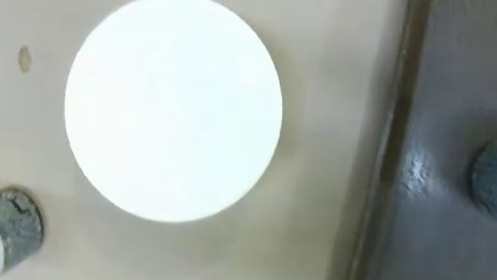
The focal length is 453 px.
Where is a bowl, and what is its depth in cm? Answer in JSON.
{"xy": [174, 104], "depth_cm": 21.7}
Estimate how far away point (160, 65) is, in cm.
21.5
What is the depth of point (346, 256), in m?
0.275
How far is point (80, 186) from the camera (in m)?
0.282
